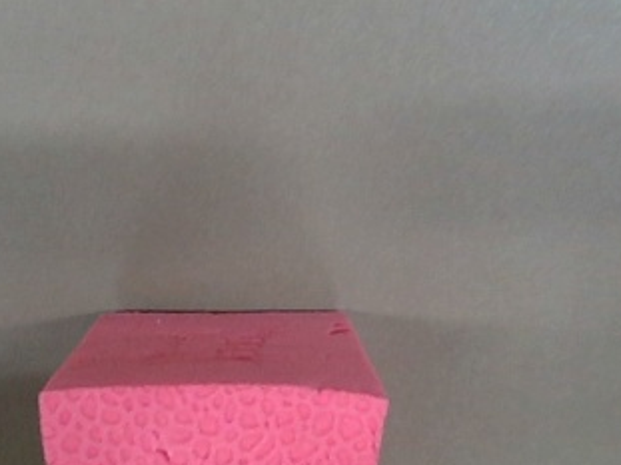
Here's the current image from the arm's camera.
<question>Need depth of the red block @ (214, 418) from the camera. Measure in cm. Leave out the unit.</question>
<answer>12.4</answer>
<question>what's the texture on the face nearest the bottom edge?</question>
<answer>Irregular rounded cells, like pebbles</answer>
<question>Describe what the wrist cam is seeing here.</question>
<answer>A pink block that looks like foam is partly in view, cut off by the bottom edge of the frame. The rest of the view is a plain grey surface with soft shadows, and no other objects are visible.</answer>
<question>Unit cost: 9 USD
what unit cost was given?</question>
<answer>9 USD</answer>
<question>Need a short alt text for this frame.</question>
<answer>A pink foam-like block sits at the bottom of the view against a plain grey surface.</answer>
